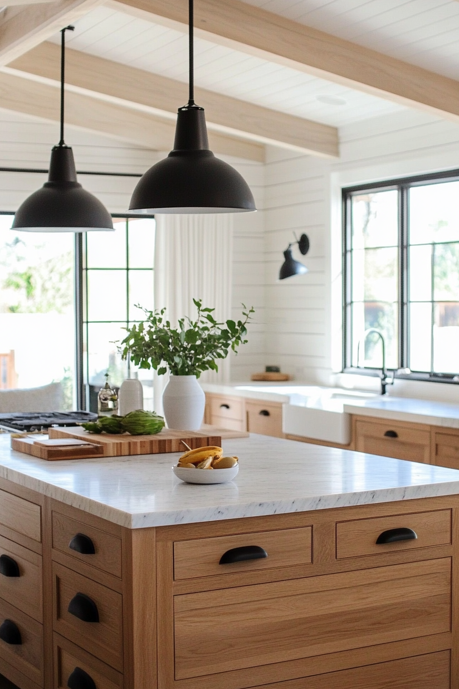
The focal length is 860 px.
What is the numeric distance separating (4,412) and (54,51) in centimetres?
218

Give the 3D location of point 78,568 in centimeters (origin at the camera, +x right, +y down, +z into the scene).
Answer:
(-45, 66, 255)

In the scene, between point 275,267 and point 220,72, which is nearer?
point 220,72

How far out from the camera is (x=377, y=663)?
2564mm

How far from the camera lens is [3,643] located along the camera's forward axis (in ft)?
10.2

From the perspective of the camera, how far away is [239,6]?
4115 millimetres

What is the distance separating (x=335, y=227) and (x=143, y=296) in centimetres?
156

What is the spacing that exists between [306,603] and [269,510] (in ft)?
1.02

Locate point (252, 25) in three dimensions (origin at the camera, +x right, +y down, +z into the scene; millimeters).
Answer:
(109, -1540, 4151)

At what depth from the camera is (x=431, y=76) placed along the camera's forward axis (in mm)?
4606

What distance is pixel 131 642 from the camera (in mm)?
2212

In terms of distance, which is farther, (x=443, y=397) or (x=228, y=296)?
(x=228, y=296)

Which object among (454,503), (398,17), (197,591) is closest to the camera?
(197,591)

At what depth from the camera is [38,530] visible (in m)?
2.83

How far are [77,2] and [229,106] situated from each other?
228 cm

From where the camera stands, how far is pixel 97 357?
6.50 metres

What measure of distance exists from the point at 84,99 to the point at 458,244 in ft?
9.13

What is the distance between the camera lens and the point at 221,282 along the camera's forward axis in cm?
669

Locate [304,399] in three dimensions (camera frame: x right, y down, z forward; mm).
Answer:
(482, 350, 5498)

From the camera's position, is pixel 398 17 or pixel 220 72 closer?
pixel 398 17

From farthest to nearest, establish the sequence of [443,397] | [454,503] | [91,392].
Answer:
1. [91,392]
2. [443,397]
3. [454,503]

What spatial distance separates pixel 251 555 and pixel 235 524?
3.7 inches

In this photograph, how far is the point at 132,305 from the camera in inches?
259
